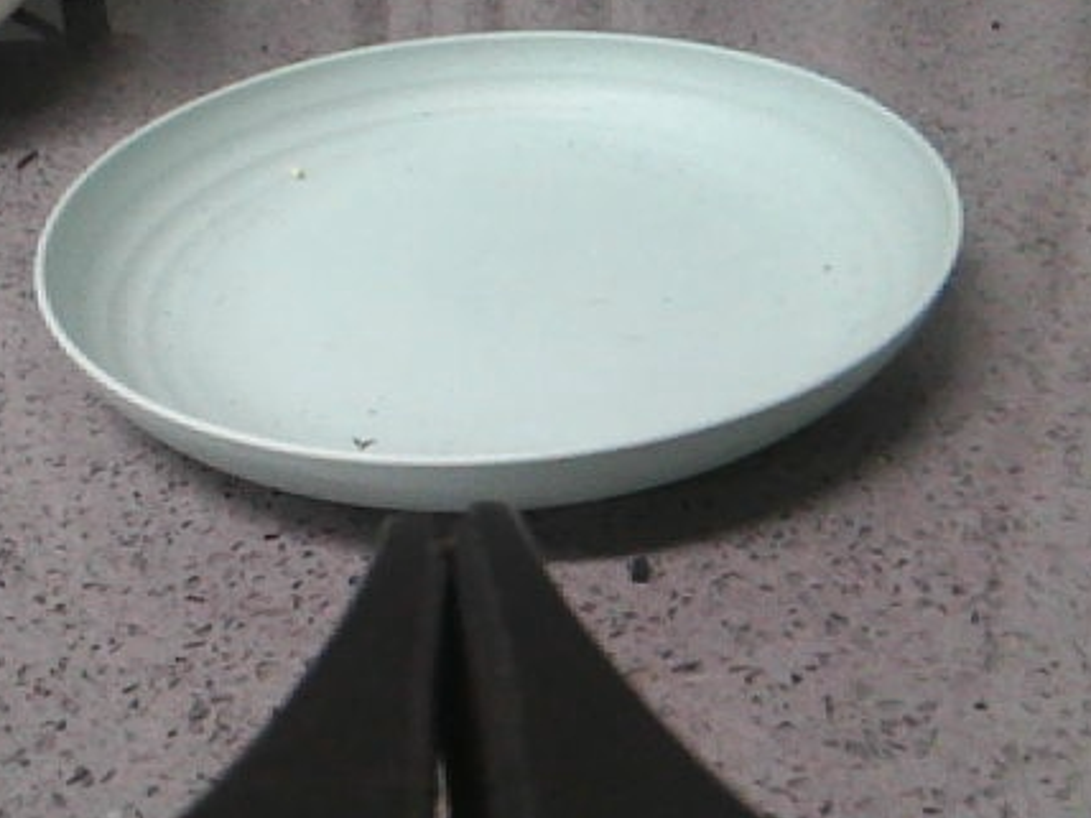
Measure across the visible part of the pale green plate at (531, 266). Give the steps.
Physical size ≈ 18.4 cm
Edges: (36, 281), (951, 259)
Apparent size = sqrt((951 - 36)^2 + (281 - 259)^2) = 915 px
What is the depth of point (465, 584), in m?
0.096
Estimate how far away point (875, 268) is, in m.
0.279
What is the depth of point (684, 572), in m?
0.213
